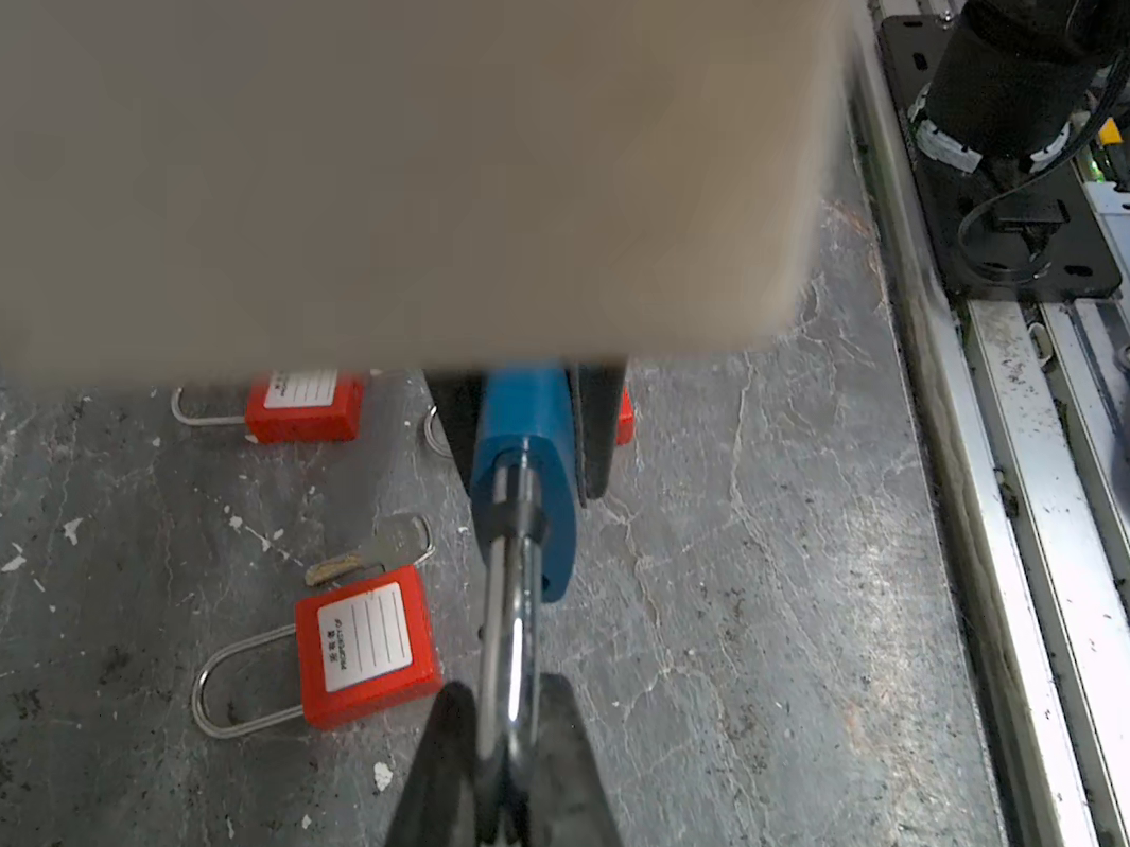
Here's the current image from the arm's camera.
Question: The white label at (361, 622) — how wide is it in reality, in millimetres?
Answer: It measures about 31 mm.

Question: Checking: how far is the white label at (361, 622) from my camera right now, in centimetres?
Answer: I'd estimate 25.3 cm.

